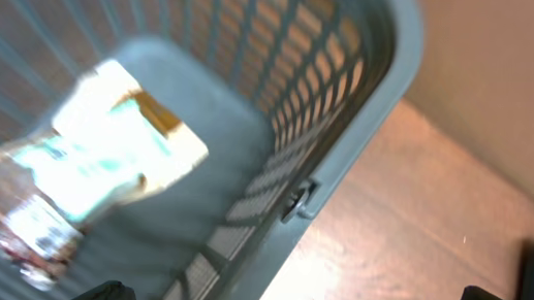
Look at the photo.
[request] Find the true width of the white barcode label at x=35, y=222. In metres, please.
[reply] 0.054 m.
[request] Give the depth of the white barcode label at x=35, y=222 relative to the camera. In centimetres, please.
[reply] 32.0 cm.
